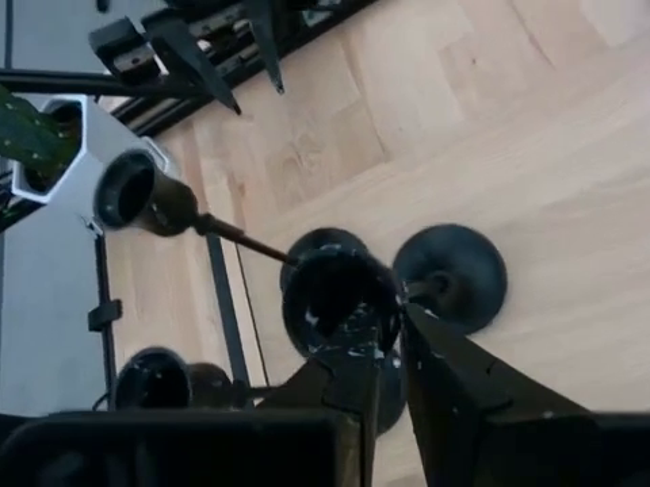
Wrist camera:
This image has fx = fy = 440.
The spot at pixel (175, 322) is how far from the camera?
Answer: 0.553 meters
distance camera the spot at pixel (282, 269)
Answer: 0.321 meters
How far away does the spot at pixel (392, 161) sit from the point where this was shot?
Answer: 0.311 meters
